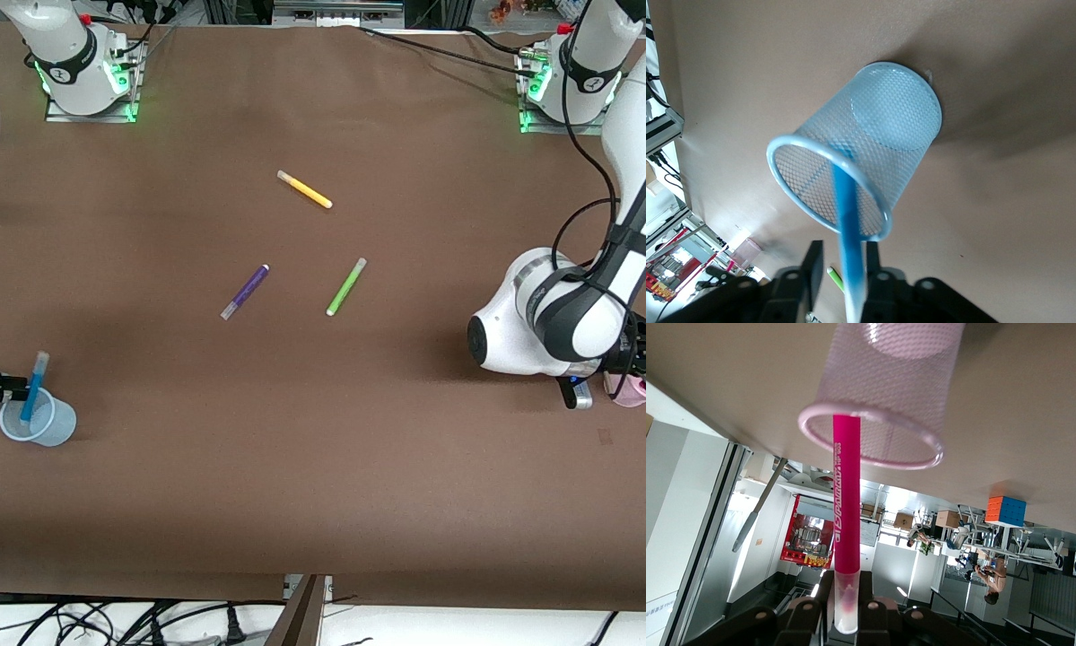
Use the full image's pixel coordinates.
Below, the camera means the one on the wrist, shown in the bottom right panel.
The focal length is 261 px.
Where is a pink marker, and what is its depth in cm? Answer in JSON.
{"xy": [846, 524], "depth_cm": 13.5}
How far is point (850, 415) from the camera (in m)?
0.12
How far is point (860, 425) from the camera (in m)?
0.13
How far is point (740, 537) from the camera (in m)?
0.73
